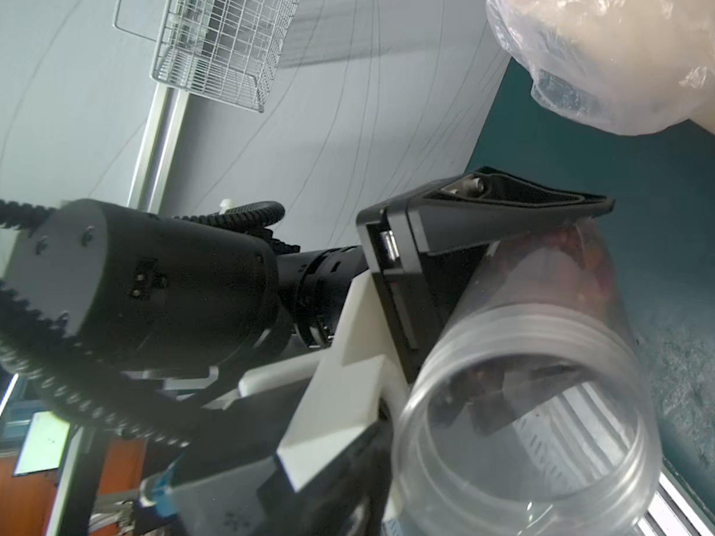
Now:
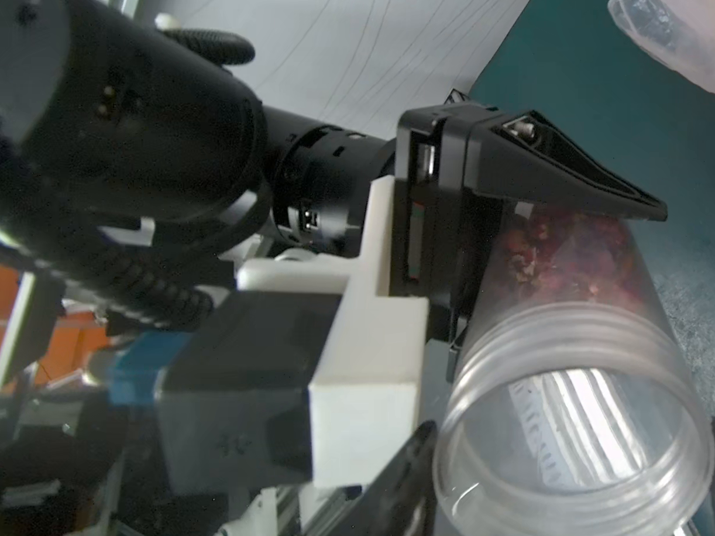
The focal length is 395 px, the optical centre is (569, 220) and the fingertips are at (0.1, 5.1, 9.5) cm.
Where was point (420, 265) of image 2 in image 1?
[414, 334]
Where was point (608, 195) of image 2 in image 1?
[550, 209]
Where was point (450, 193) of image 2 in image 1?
[412, 263]
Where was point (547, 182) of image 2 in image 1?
[492, 220]
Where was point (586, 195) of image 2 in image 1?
[530, 217]
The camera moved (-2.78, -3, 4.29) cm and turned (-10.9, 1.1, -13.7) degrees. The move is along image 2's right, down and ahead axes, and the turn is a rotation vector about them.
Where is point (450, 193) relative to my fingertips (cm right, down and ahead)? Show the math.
Same point in image 1: (412, 263)
Lens distortion: small, but non-square pixels can throw off triangulation
Depth by eye ≈ 13.8 cm
Right of the camera = (x − centre x) × depth / focal length = (450 − 569) × 13.8 / 395 = -4.2 cm
Down from the camera = (y − centre y) × depth / focal length = (193 − 220) × 13.8 / 395 = -0.9 cm
From the fingertips = (right, down, depth) − fingertips = (-4.2, -0.9, 13.8) − (0.1, 5.1, 9.5) = (-4.3, -6.0, 4.3) cm
Would closing now pinch that exact spot? no
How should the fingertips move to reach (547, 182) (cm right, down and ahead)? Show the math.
Same point in image 1: (492, 220)
Lens distortion: small
With the camera's turn undone = (492, 220) rotated by (10.9, -1.1, 13.7) degrees = (494, 125)
Shift in y = 125 − 182 = -57 px
Pixels from centre = 125 − 220 = -95 px
Depth = (focal length × move down − pixels from centre × move ahead) / shift = (395 × (-3) − (-95) × 4.29) / (-57) = (-1185 − (-407.55)) / (-57) = -777.45 / (-57) = 13.6 cm
Right of the camera = (x − centre x) × depth / focal length = (547 − 569) × 13.6 / 395 = -0.8 cm
Down from the camera = (y − centre y) × depth / focal length = (182 − 220) × 13.6 / 395 = -1.3 cm
From the fingertips = (right, down, depth) − fingertips = (-0.8, -1.3, 13.6) − (0.1, 5.1, 9.5) = (-0.9, -6.4, 4.1) cm
Would closing now pinch that exact spot? no
